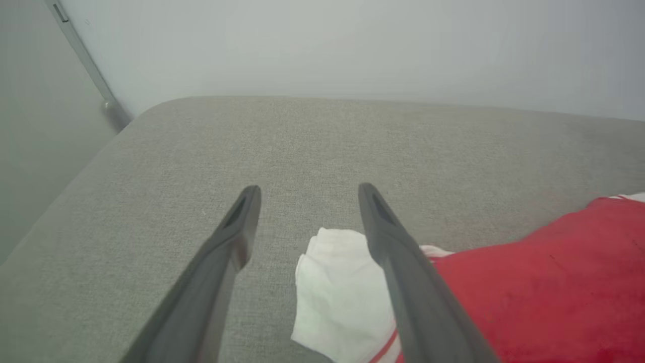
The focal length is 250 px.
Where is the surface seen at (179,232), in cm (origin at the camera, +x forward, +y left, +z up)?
(23.6, 13.7, -5.6)

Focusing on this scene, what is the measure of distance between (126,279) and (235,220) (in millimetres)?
196

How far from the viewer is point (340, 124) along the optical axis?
370 millimetres

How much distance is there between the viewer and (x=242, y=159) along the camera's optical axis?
0.31 meters

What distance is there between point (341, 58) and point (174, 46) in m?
0.38

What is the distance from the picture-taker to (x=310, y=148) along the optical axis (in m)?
0.32

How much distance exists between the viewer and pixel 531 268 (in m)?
0.18

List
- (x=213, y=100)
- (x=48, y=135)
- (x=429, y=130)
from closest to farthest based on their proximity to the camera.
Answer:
(x=429, y=130), (x=213, y=100), (x=48, y=135)

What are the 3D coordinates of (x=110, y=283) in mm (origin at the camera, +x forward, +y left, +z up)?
(202, 179, -94)

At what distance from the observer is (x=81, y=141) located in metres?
0.58

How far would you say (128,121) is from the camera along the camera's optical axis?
2.335ft

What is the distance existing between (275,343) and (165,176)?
0.734 feet

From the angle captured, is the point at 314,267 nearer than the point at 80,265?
Yes

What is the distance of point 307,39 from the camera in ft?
1.73

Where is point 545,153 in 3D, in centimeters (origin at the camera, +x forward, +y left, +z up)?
(32.5, -30.4, 2.8)

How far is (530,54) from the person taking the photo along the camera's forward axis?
1.688ft

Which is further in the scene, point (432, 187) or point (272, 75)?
point (272, 75)

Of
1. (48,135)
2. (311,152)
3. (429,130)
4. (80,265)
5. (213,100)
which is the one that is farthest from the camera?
(48,135)

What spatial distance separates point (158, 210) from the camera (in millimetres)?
254

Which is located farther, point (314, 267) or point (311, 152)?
point (311, 152)

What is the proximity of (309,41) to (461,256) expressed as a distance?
0.50 metres

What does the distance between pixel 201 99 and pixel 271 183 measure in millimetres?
267

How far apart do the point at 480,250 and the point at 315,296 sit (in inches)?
5.39
